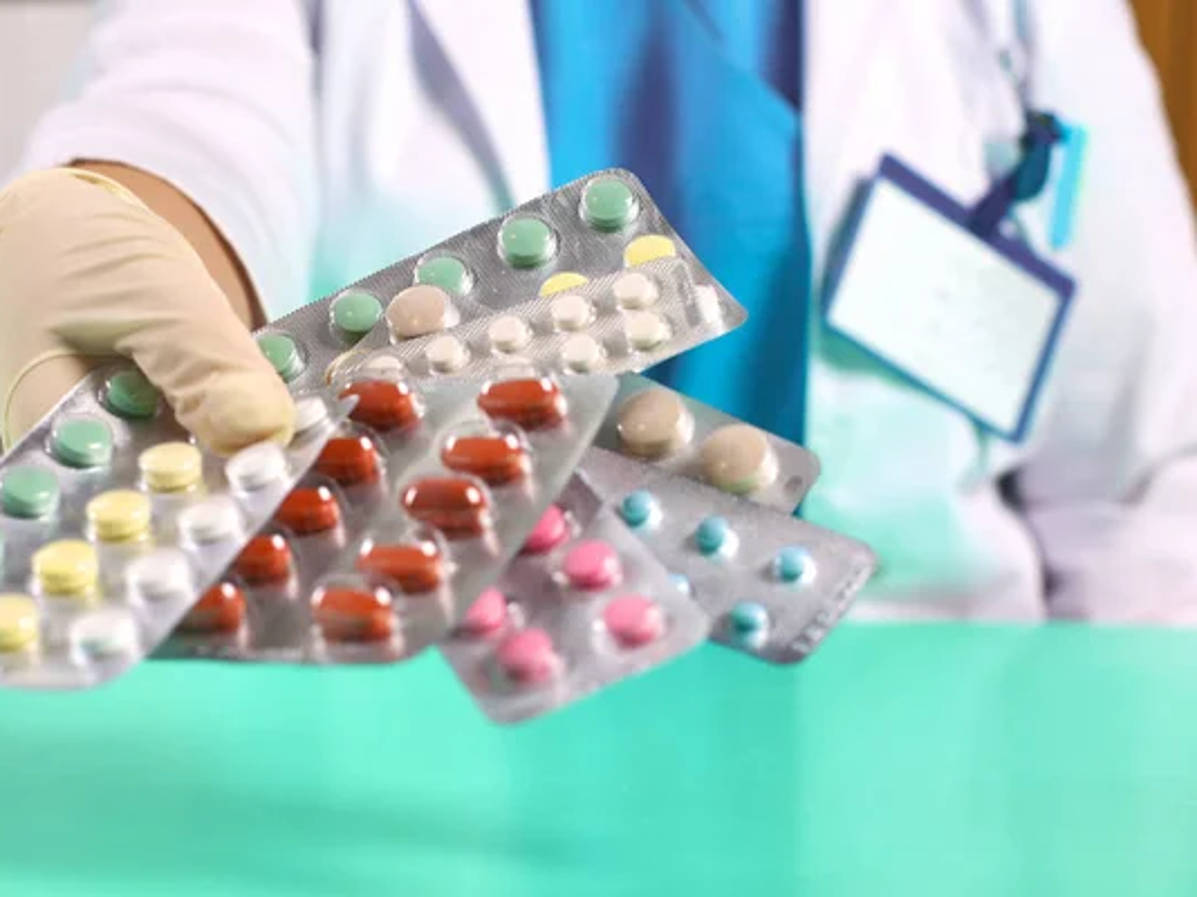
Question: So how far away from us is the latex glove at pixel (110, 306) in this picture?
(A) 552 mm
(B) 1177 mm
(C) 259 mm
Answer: A

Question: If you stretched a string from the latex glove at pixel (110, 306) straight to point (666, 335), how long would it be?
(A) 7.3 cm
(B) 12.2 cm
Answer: B

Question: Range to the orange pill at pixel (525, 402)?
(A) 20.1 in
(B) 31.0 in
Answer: A

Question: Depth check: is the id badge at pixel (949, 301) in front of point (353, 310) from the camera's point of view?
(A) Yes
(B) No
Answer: B

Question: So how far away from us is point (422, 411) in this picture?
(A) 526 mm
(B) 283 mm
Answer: A

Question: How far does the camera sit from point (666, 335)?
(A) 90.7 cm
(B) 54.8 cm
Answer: B

